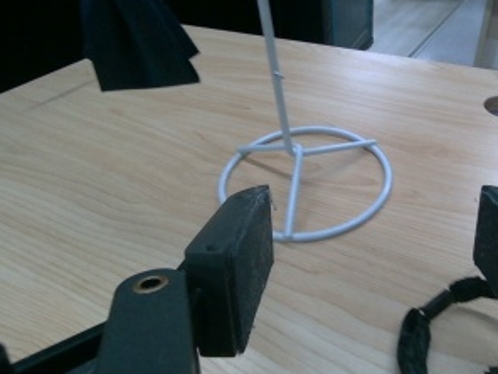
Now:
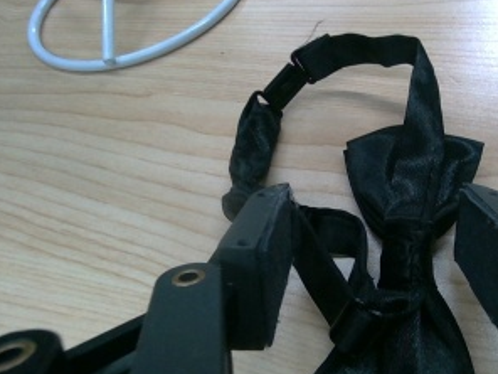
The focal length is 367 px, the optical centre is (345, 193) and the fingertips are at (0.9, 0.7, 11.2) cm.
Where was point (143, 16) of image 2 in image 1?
[307, 196]
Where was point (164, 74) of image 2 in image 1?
[327, 257]
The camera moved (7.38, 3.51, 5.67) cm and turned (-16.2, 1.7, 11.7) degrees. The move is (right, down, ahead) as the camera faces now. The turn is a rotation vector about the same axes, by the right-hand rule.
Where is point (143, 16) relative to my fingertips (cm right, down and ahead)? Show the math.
Match in image 1: (307, 196)
Lens distortion: small
Corrected for the turn = (307, 196) rotated by (16.2, -1.7, -11.7) degrees = (285, 99)
Parallax in x = 285 − 143 = 142 px
Pixels from centre = 285 − 345 = -60 px
Depth = (focal length × move right − pixels from centre × move ahead) / parallax = (367 × 7.38 − (-60) × 5.67) / 142 = (2708.46 − (-340.2)) / 142 = 3048.66 / 142 = 21.5 cm
Right of the camera ≈ -12.0 cm
Down from the camera ≈ -10.5 cm
From the fingertips = (right, down, depth) − fingertips = (-12.0, -10.5, 21.5) − (0.9, 0.7, 11.2) = (-12.9, -11.2, 10.3) cm
Between the fingers? no
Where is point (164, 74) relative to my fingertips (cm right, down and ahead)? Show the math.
Match in image 1: (327, 257)
Lens distortion: small
Corrected for the turn = (327, 257) rotated by (16.2, -1.7, -11.7) degrees = (319, 157)
Parallax in x = 319 − 164 = 155 px
Pixels from centre = 319 − 345 = -26 px
Depth = (focal length × move right − pixels from centre × move ahead) / parallax = (367 × 7.38 − (-26) × 5.67) / 155 = (2708.46 − (-147.42)) / 155 = 2855.88 / 155 = 18.4 cm
Right of the camera = (x − centre x) × depth / focal length = (164 − 345) × 18.4 / 367 = -9.1 cm
Down from the camera = (y − centre y) × depth / focal length = (74 − 193) × 18.4 / 367 = -6.0 cm
From the fingertips = (right, down, depth) − fingertips = (-9.1, -6.0, 18.4) − (0.9, 0.7, 11.2) = (-10.0, -6.7, 7.2) cm
Between the fingers? no
